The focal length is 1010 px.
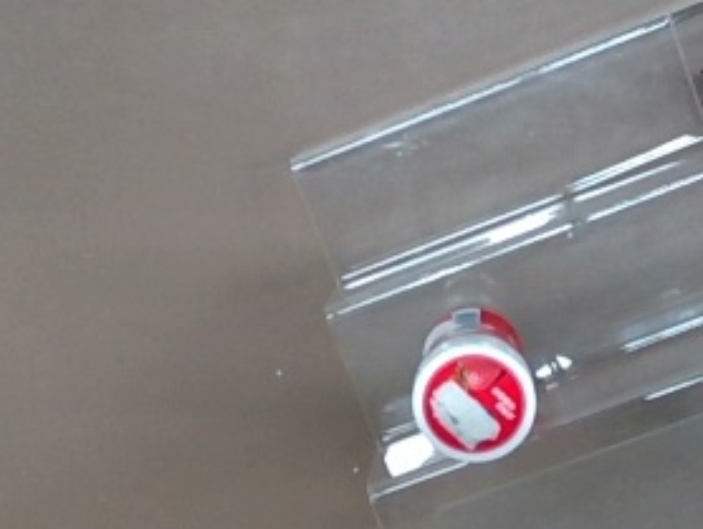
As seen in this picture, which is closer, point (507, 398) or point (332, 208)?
point (507, 398)

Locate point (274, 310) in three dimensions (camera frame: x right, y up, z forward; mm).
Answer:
(-45, -27, 601)

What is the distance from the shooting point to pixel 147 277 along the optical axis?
1.992 feet

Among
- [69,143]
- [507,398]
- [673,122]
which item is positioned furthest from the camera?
[69,143]

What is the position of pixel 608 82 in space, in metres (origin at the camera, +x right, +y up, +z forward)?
(0.144, 0.102, 0.551)

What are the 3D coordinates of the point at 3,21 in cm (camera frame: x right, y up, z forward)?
(-19.9, 14.0, 59.5)

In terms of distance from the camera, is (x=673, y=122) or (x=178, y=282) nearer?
(x=673, y=122)

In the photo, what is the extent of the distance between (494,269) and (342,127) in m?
0.119

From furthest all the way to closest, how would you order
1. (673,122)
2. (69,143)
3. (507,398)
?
(69,143) → (673,122) → (507,398)

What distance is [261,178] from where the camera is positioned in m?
0.589

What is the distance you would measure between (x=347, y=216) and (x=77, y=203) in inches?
6.31

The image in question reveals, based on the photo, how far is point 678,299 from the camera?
568 mm

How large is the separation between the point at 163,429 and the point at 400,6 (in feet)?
0.948

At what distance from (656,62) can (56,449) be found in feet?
1.390

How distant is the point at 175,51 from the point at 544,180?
22.4 cm

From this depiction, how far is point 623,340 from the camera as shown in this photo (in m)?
0.575

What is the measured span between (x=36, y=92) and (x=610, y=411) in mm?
381

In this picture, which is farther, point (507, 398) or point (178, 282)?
point (178, 282)

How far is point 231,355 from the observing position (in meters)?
0.608

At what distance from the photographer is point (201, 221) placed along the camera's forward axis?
59.8 cm

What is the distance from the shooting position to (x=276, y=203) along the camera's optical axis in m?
0.590

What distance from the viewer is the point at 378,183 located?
1.896 feet

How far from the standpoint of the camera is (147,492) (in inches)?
24.80
